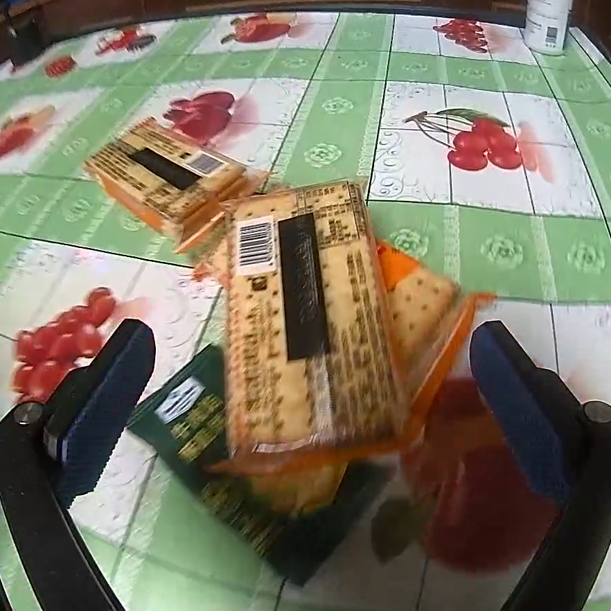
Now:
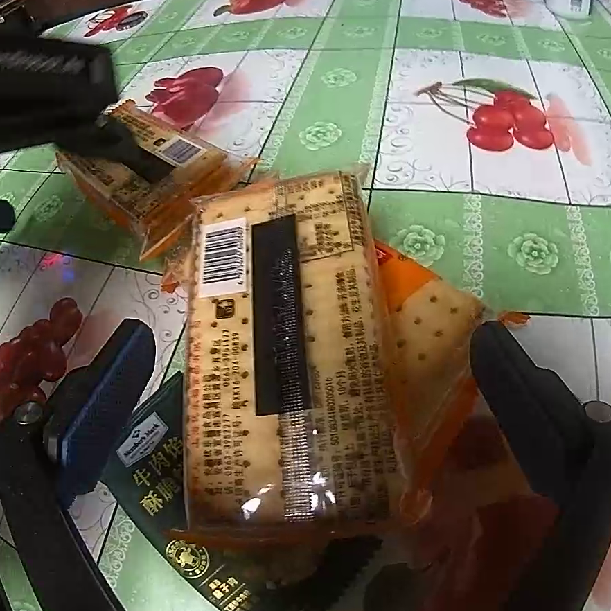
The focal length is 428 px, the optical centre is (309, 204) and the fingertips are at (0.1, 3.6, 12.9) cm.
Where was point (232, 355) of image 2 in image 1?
[266, 318]
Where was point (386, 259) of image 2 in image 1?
[383, 251]
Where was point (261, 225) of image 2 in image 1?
[285, 221]
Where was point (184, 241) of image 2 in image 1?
[214, 237]
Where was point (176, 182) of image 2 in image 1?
[204, 189]
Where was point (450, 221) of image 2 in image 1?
[433, 226]
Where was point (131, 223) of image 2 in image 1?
[164, 222]
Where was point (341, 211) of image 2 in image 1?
[349, 211]
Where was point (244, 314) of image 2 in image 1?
[275, 288]
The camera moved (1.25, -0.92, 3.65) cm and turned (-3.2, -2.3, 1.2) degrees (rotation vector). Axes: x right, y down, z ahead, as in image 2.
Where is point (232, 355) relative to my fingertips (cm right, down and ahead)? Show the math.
Match in image 1: (266, 318)
Lens distortion: too large to triangulate
Estimated depth ≈ 10.7 cm
Right of the camera ≈ -2.0 cm
Down from the camera ≈ 4.0 cm
From the fingertips = (right, down, depth) - fingertips = (-2.0, 4.0, 10.7) - (0.1, 3.6, 12.9) = (-2.1, 0.4, -2.2) cm
Would closing now pinch that exact spot? maybe
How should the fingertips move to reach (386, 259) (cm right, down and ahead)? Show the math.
Match in image 1: (383, 251)
Lens distortion: small
With the camera's turn undone = (383, 251) rotated by (3.2, 2.3, -1.2) degrees = (401, 225)
Shift in y = 225 - 259 = -34 px
Pixels from centre = 225 - 204 = 21 px
Depth = (focal length × move down - pixels from centre × move ahead) / shift = (428 × (-0.92) - 21 × 3.65) / (-34) = (-393.76 - 76.65) / (-34) = -470.41 / (-34) = 13.8 cm
Right of the camera = (x - centre x) × depth / focal length = (386 - 309) × 13.8 / 428 = 2.5 cm
Down from the camera = (y - centre y) × depth / focal length = (259 - 204) × 13.8 / 428 = 1.8 cm
From the fingertips = (right, down, depth) - fingertips = (2.5, 1.8, 13.8) - (0.1, 3.6, 12.9) = (2.4, -1.8, 0.9) cm
Would closing now pinch that exact spot? maybe
